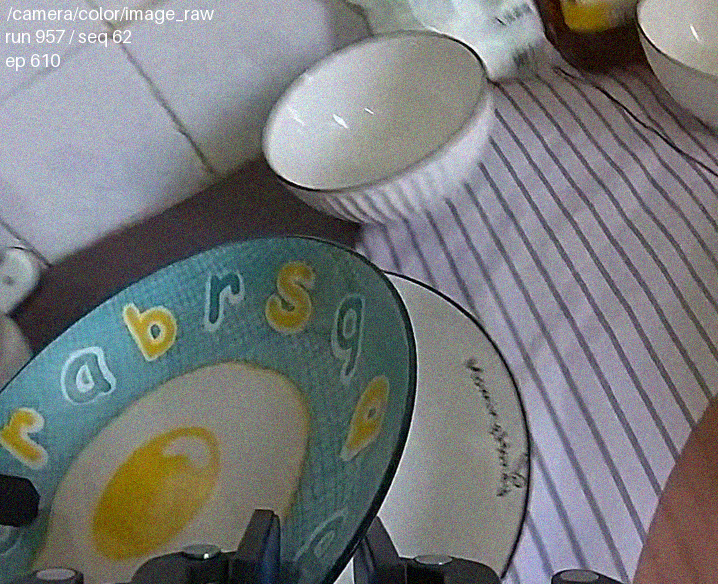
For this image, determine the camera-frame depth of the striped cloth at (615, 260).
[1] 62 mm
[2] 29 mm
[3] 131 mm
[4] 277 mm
[4]

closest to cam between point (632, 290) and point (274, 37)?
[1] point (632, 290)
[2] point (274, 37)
[1]

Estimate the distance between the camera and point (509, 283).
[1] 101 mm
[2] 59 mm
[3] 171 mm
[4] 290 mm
[4]

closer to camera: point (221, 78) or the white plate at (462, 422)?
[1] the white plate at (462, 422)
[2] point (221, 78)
[1]

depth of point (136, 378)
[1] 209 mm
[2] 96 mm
[1]

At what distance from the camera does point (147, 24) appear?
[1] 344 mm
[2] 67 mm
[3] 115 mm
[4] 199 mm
[1]

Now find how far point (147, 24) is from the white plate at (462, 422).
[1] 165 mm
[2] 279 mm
[2]

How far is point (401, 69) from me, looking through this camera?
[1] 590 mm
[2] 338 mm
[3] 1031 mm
[2]

